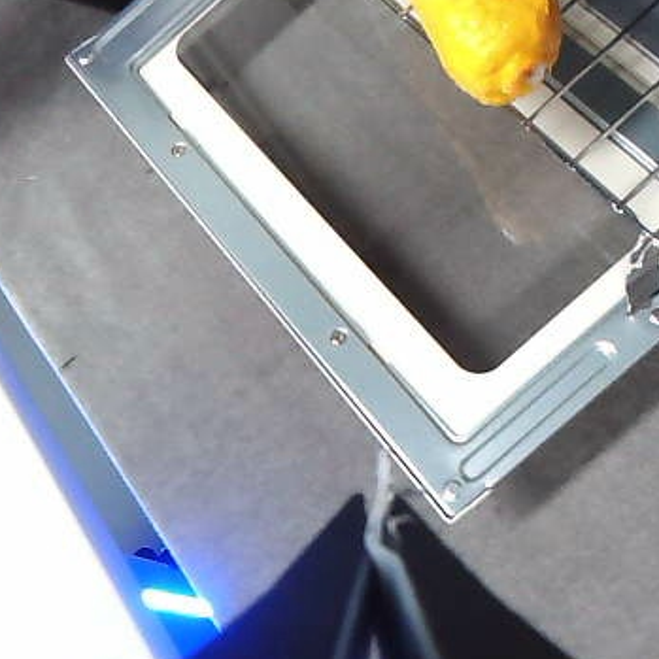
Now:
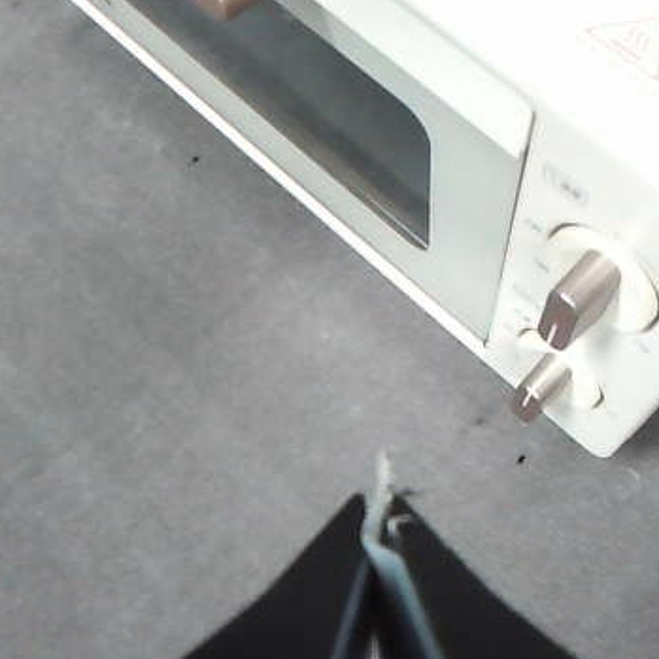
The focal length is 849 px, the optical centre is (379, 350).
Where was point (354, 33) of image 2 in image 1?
out of view
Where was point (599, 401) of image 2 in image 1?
out of view
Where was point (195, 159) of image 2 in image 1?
hidden
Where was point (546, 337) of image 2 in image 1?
out of view
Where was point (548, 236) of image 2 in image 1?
out of view
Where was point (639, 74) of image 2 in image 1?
out of view
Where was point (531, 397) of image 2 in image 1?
out of view
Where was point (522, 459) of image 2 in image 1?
out of view
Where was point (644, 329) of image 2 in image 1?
out of view
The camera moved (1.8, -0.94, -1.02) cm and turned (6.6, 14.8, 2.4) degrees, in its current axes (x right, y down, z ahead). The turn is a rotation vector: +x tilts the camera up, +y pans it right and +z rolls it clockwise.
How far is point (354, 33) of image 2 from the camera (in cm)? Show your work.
In image 1: out of view, so can't triangulate
Depth by eye ≈ 23.1 cm
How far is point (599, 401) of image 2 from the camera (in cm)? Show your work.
In image 1: out of view, so can't triangulate
Depth by eye ≈ 29.0 cm
